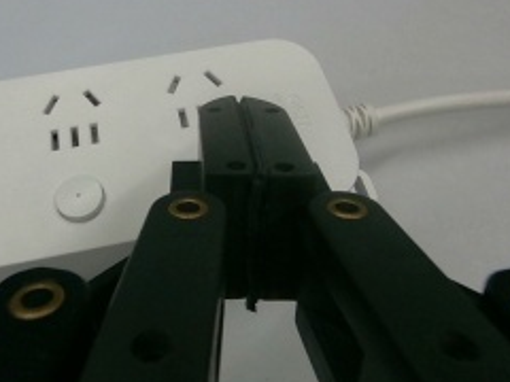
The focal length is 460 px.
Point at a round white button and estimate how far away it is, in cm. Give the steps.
Pixel: (79, 194)
Edges: (63, 215), (96, 182)
Size in the image = √((96 − 63)² + (215 − 182)²) = 47 px
Actual size ≈ 1.4 cm
Depth = focal length × actual size ÷ size in the image = 460 × 1.4 ÷ 47 = 13.7 cm
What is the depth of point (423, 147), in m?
0.188
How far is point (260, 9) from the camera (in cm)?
22.7
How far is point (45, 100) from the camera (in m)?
0.158
